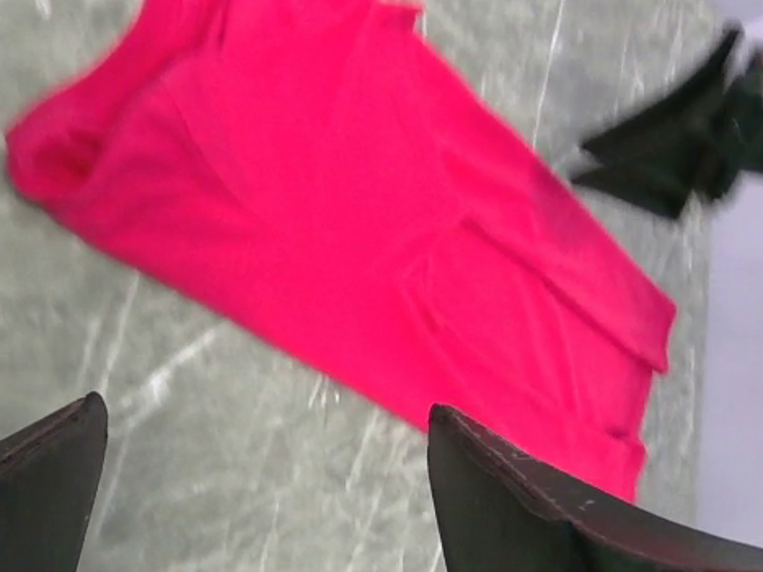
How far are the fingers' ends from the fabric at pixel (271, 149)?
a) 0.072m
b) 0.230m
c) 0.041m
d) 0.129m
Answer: b
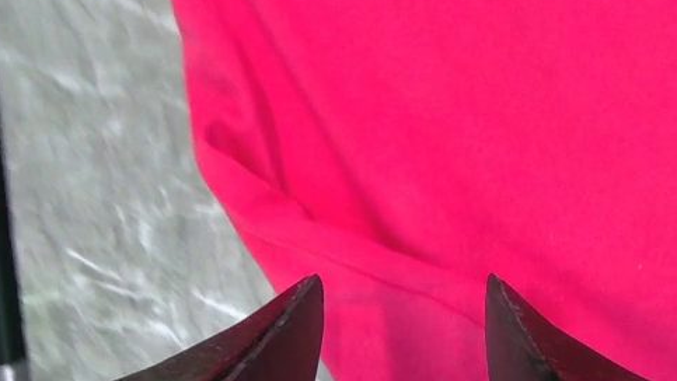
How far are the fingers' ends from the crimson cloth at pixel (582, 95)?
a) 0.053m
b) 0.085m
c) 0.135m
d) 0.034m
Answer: b
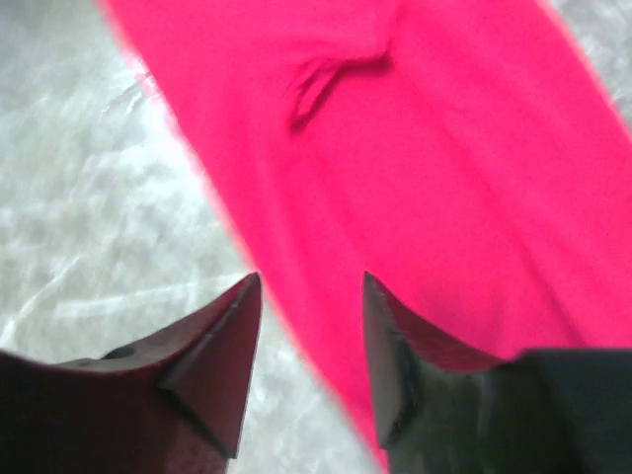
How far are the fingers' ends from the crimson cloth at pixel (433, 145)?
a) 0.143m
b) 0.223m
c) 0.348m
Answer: a
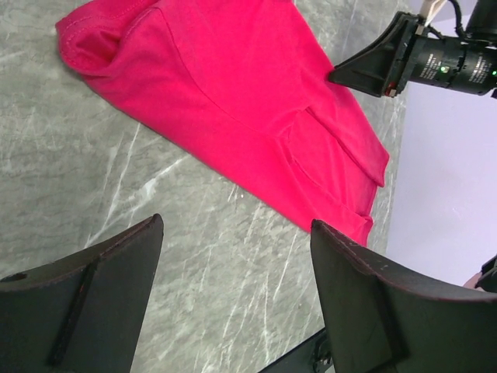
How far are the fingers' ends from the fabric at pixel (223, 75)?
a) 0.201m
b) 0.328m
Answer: a
